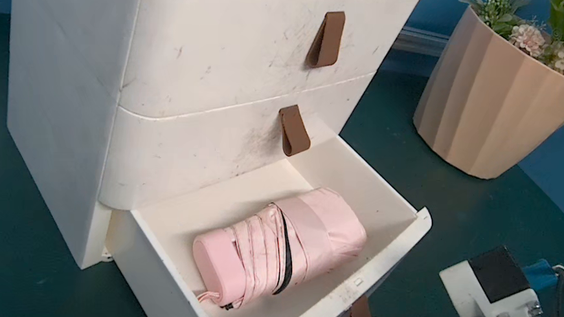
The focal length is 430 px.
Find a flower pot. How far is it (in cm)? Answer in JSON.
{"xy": [485, 109], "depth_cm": 55.5}
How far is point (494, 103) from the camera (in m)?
0.548
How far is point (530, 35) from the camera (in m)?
0.522
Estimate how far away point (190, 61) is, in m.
0.223
